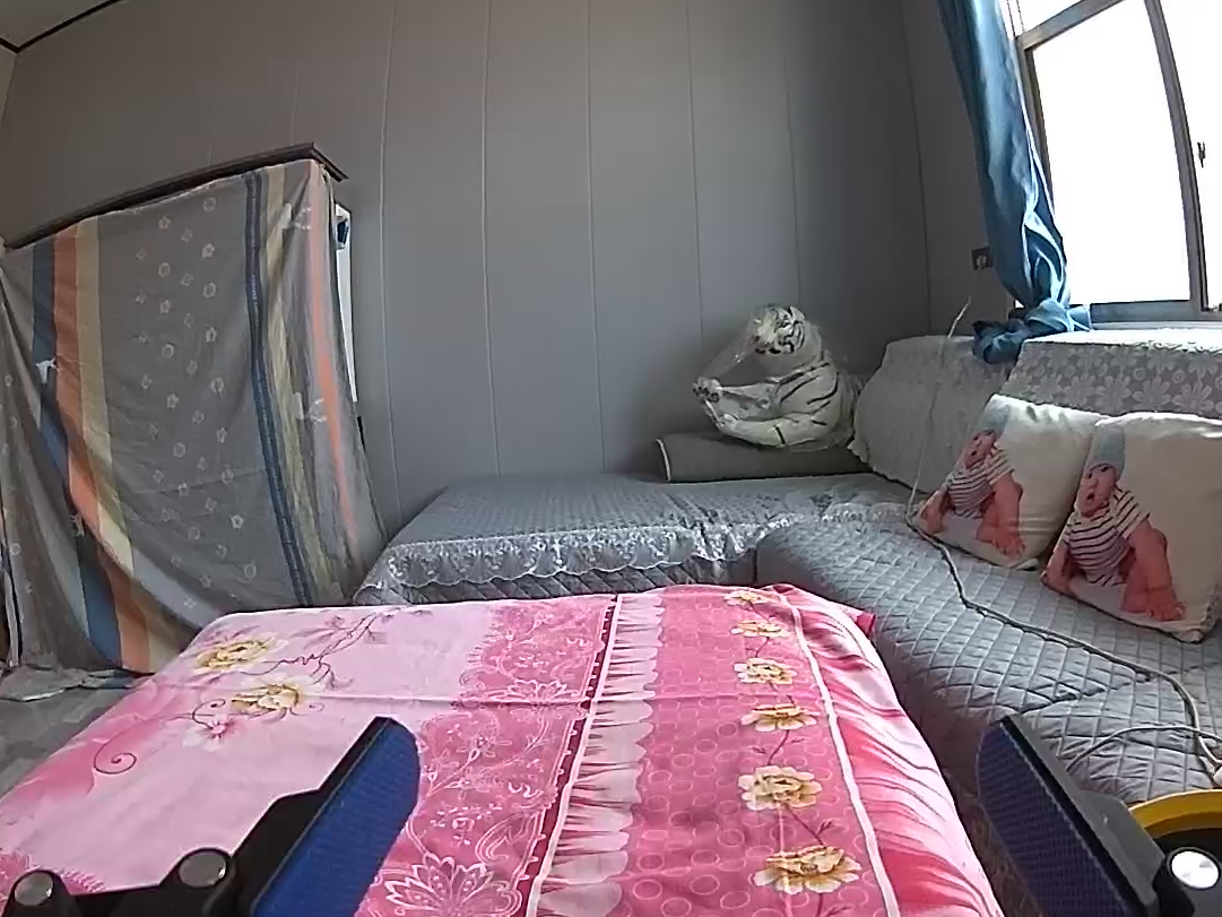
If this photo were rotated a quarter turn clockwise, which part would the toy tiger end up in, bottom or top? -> bottom
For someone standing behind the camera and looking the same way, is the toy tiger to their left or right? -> right
